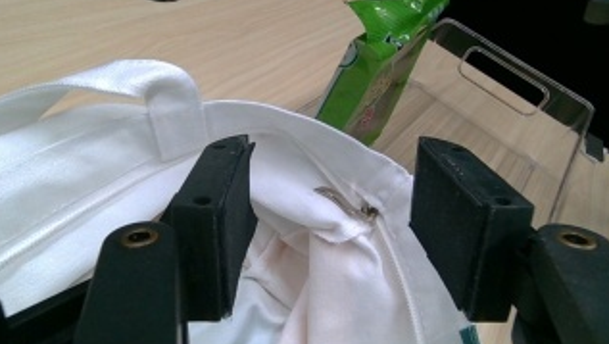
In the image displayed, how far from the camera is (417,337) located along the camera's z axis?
184 mm

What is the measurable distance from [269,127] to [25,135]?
0.348 ft

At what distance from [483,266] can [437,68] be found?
1.355 ft

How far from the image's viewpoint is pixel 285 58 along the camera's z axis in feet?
1.38

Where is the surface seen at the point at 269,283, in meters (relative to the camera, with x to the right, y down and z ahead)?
(-0.020, 0.063, 0.237)

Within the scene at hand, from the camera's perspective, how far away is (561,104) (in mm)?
383

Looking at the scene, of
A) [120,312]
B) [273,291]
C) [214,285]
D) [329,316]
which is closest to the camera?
[120,312]

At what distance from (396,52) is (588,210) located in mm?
306

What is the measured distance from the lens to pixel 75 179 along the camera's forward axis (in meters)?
0.18

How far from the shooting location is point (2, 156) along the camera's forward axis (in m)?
0.17

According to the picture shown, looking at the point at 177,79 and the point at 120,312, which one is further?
the point at 177,79

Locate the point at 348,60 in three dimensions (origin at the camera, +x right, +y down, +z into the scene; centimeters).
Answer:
(2.3, -5.8, 21.6)

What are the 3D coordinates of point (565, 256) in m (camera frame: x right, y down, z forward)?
(0.043, 0.014, 0.068)

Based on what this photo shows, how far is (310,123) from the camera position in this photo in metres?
0.20

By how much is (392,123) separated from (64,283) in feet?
1.00

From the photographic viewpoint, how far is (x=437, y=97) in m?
0.45

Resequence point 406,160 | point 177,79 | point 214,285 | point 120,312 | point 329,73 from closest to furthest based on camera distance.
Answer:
point 120,312, point 214,285, point 177,79, point 406,160, point 329,73

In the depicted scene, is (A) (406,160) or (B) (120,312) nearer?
(B) (120,312)

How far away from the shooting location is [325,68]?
42.9cm

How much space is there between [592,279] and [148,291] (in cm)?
6.6

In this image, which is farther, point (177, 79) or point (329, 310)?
point (329, 310)

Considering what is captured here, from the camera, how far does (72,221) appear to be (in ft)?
0.58

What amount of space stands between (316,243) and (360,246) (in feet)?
0.07
